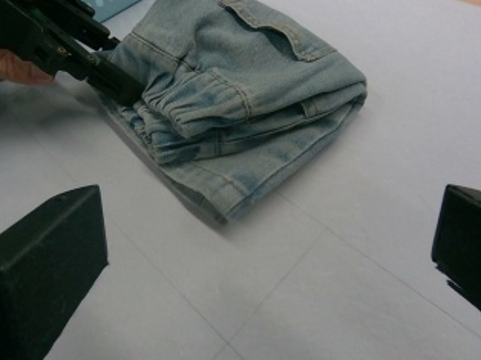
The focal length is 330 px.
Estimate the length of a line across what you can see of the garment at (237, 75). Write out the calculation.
Real size ≈ 14.8 cm
Endpoints: (156, 163), (290, 20)
Size in the image = √((290 − 156)² + (163 − 20)²) = 196 px
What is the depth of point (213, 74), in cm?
22.9
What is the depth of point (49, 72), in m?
0.221
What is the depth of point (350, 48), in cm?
31.3
